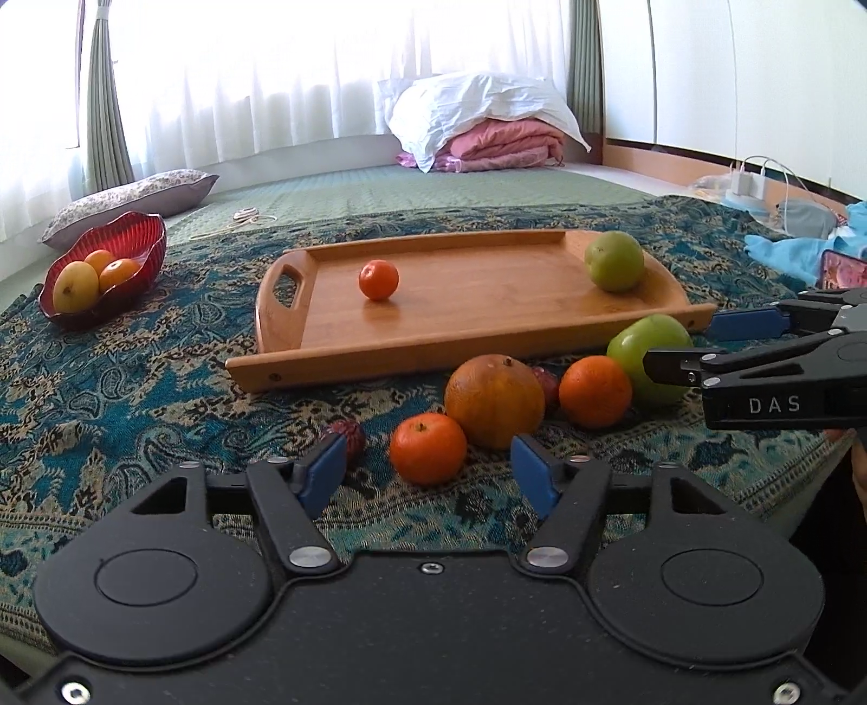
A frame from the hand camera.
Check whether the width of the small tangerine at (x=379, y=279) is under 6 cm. yes
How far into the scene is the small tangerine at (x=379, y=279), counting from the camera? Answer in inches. 13.2 in
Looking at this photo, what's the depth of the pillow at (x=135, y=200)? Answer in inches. 39.6 in
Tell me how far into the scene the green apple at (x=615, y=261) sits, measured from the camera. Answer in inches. 12.9 in
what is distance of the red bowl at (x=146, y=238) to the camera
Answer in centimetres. 48.0 cm
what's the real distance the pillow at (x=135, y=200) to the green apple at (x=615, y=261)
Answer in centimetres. 137.6 cm
